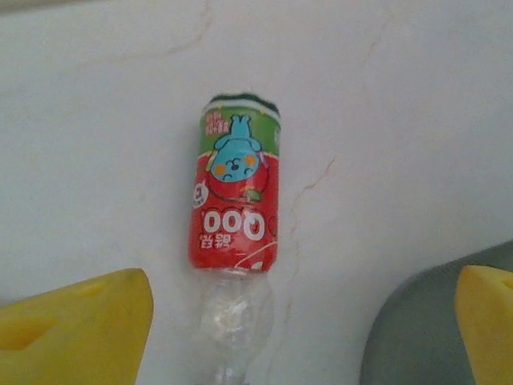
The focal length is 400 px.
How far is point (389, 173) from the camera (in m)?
0.383
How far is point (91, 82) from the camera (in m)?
0.321
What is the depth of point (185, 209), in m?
0.306
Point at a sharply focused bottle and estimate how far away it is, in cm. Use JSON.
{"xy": [232, 231], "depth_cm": 25.2}
